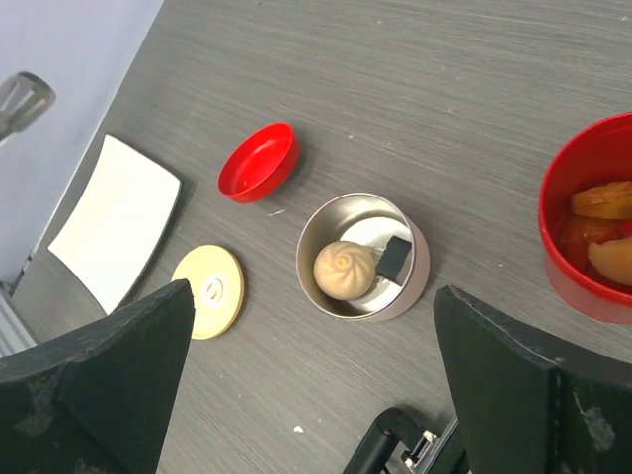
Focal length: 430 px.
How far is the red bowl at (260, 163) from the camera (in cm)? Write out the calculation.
Real size ~ 10.9 cm
Edge pixels: (228, 197), (292, 132)
Apparent size = sqrt((292 - 228)**2 + (197 - 132)**2) = 91 px
Depth = focal length * real size / apparent size = 430 * 10.9 / 91 = 51.5 cm
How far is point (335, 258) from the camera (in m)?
0.41
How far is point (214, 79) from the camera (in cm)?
61.9
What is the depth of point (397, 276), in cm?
37.9
